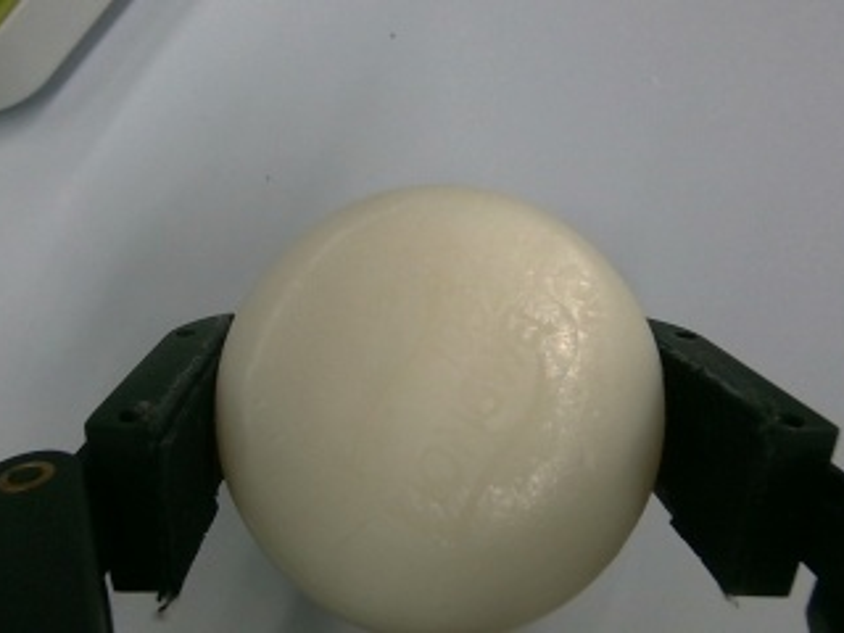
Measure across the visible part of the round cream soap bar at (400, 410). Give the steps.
Physical size ≈ 6.0 cm
Endpoints: (220, 410), (660, 410)
Apparent size = 660 - 220 = 440 px
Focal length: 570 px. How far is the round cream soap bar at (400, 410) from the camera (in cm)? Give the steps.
Distance = focal length * physical size / apparent size = 570 * 6.0 / 440 = 7.8 cm
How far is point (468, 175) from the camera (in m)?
0.15
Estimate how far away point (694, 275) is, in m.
0.14
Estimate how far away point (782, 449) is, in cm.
6.5
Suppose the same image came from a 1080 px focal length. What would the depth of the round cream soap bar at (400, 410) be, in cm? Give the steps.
Distance = focal length * physical size / apparent size = 1080 * 6.0 / 440 = 14.7 cm
